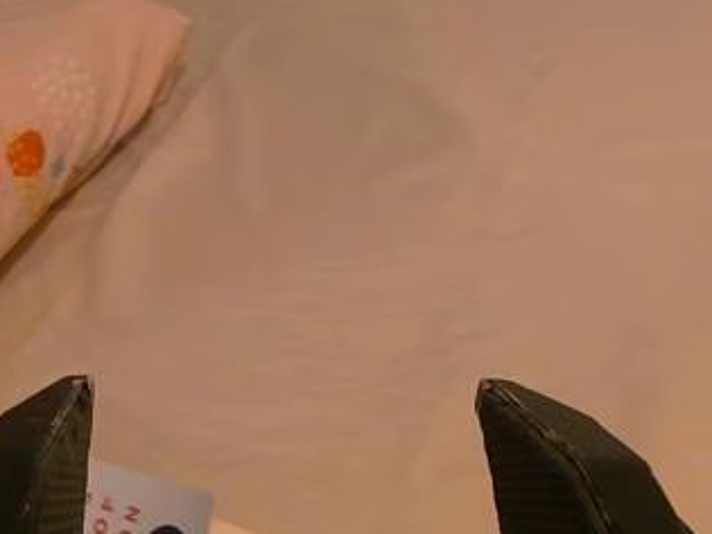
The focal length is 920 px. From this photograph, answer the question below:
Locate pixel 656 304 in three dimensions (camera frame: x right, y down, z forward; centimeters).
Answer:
(16.5, 2.1, 54.3)

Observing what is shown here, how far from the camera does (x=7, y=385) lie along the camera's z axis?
20.90 inches

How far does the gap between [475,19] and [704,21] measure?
18.7 cm

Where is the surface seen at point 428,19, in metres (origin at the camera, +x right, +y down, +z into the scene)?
(0.060, -0.216, 0.826)

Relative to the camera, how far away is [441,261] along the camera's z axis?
57.9 cm

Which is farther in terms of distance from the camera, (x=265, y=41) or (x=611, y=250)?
(x=265, y=41)

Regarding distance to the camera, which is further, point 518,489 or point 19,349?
point 19,349

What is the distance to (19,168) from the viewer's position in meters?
0.59

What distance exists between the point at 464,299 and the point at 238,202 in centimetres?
18.3

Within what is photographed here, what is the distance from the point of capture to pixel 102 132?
674 millimetres

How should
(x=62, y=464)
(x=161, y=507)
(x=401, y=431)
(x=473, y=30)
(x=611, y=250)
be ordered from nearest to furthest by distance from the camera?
(x=62, y=464), (x=161, y=507), (x=401, y=431), (x=611, y=250), (x=473, y=30)

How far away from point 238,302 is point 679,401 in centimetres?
24.9

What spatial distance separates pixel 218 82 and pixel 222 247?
0.735 ft

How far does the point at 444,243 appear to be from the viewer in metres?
0.59

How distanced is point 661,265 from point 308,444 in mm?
240

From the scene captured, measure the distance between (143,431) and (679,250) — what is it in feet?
1.10

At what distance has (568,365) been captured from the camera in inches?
20.05

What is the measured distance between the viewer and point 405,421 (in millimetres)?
485

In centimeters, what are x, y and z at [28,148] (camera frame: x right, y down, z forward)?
(-22.3, -8.1, 60.1)

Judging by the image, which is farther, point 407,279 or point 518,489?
point 407,279

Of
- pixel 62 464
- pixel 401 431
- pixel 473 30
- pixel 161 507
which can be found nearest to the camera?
pixel 62 464

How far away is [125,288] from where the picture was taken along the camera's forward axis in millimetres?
584

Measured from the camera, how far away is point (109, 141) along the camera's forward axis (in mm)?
688
